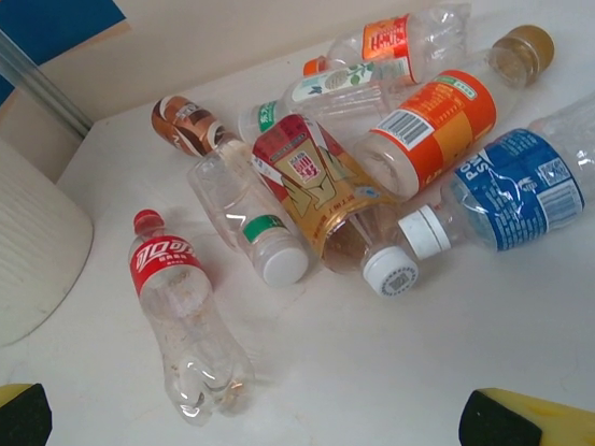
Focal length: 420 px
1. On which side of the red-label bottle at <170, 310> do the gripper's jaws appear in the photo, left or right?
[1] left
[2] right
[2] right
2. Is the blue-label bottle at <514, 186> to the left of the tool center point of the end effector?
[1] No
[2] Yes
[1] No
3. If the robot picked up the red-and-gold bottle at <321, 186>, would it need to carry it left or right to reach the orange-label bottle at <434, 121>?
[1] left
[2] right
[2] right
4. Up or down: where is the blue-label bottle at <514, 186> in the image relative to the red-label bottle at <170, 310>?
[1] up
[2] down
[1] up
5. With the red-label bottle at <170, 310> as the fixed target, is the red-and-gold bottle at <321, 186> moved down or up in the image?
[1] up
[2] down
[2] down
